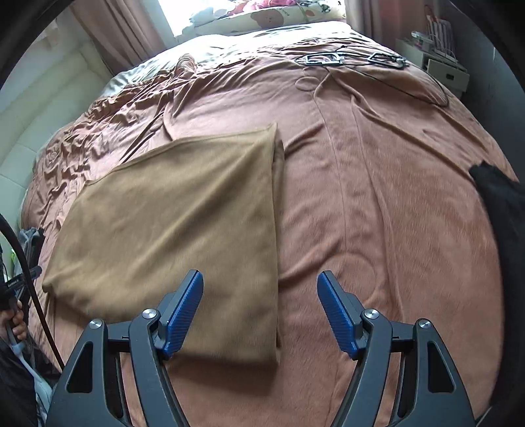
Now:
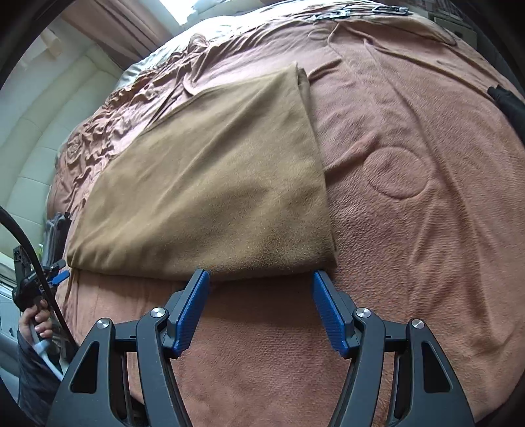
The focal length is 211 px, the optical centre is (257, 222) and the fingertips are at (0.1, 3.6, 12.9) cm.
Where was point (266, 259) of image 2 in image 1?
[226, 355]
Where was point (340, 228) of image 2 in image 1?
[287, 330]
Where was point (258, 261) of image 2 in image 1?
[219, 355]
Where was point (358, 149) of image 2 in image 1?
[316, 257]
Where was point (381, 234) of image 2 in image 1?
[320, 337]
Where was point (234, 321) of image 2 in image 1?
[203, 384]
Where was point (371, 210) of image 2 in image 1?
[315, 317]
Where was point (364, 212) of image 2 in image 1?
[308, 318]
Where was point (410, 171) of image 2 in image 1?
[360, 281]
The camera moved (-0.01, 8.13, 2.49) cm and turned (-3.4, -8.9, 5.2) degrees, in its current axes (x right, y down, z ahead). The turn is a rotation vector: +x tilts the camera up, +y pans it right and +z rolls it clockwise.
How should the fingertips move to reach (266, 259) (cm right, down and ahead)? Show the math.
Same point in image 1: (226, 355)
Lens distortion: too large to triangulate
Estimated depth: about 14.4 cm
Right of the camera = (x - centre x) * depth / focal length = (266 - 257) * 14.4 / 211 = 0.6 cm
Down from the camera = (y - centre y) * depth / focal length = (259 - 222) * 14.4 / 211 = 2.5 cm
From the fingertips = (right, down, depth) - fingertips = (0.6, 2.5, 14.4) - (0.1, 3.6, 12.9) = (0.5, -1.1, 1.5) cm
Between the fingers? no
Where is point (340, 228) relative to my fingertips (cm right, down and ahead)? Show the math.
Same point in image 1: (287, 330)
Lens distortion: too large to triangulate
Estimated depth: about 15.3 cm
Right of the camera: about 6.4 cm
Down from the camera: about 0.4 cm
From the fingertips = (right, down, depth) - fingertips = (6.4, 0.4, 15.3) - (0.1, 3.6, 12.9) = (6.3, -3.2, 2.4) cm
Between the fingers? no
